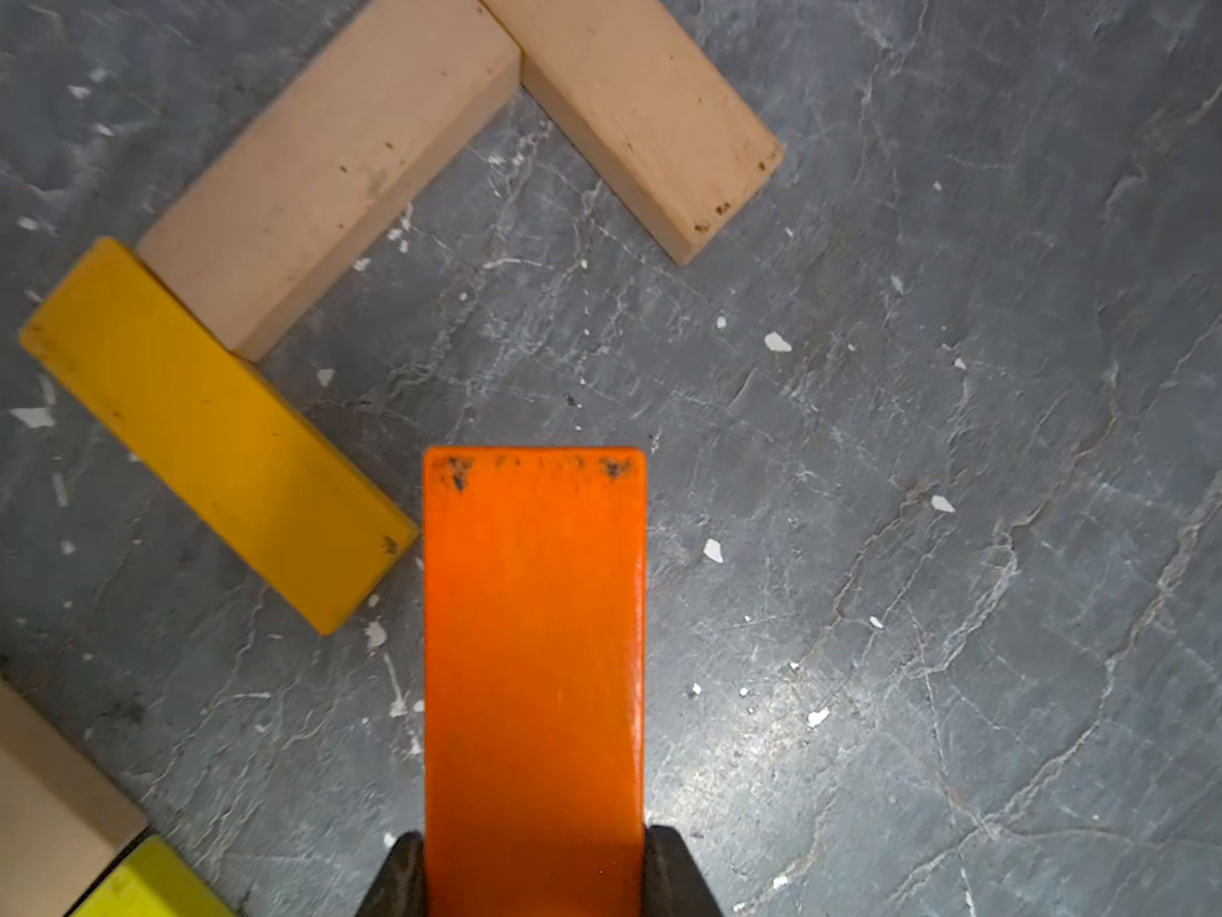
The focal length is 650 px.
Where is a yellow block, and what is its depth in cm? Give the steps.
Pixel: (215, 431)
Edges: (61, 284), (375, 585)
Span in pixels = √((375 − 61)² + (585 − 284)²) = 435 px
Real span ≈ 8.8 cm
Depth = focal length × real span / span in pixels = 650 × 8.8 / 435 = 13.1 cm
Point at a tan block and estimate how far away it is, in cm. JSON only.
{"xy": [332, 151], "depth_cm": 13.7}
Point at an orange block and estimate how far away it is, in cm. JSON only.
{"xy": [534, 681], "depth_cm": 7.7}
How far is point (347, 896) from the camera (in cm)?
15.6
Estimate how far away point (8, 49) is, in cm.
14.8
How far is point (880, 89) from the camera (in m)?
0.154
